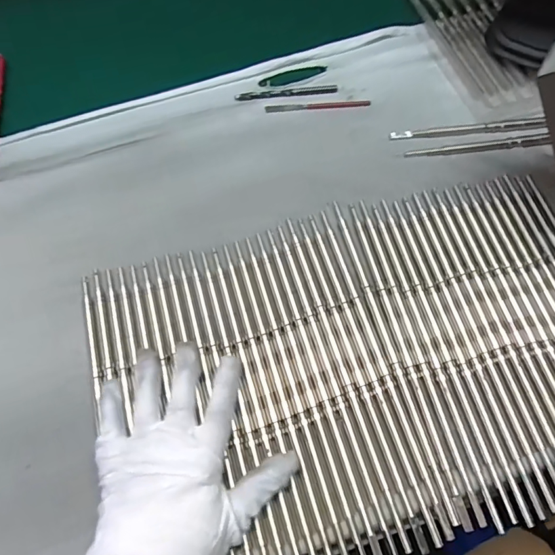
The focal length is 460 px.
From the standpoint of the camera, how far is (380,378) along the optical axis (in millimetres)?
347

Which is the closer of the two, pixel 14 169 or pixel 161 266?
pixel 161 266

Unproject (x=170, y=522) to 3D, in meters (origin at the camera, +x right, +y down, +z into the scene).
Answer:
(-0.062, 0.142, 0.266)

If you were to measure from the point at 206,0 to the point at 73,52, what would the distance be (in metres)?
0.17

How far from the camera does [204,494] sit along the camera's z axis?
0.932 ft

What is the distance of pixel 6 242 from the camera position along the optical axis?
0.40 meters

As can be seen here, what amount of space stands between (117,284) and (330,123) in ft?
0.86

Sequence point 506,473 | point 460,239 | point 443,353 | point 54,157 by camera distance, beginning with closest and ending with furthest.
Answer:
point 506,473 < point 443,353 < point 460,239 < point 54,157

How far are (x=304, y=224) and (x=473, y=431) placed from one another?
0.696ft

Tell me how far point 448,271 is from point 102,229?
0.998 ft

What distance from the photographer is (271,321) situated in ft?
1.20

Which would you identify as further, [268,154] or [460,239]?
[268,154]

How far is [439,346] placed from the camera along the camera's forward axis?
14.10 inches

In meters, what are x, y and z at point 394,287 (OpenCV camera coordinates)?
(0.097, 0.008, 0.382)

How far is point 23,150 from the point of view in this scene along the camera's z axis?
0.44 meters

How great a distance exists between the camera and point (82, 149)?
1.483 ft

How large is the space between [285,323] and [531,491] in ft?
0.68

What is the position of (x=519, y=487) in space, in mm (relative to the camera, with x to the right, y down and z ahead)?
(166, 144, 315)

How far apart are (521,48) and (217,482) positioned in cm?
49.1

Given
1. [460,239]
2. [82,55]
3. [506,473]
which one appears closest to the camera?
[506,473]

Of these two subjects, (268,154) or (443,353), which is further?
(268,154)

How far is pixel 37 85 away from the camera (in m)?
0.52

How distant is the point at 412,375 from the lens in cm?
34.9
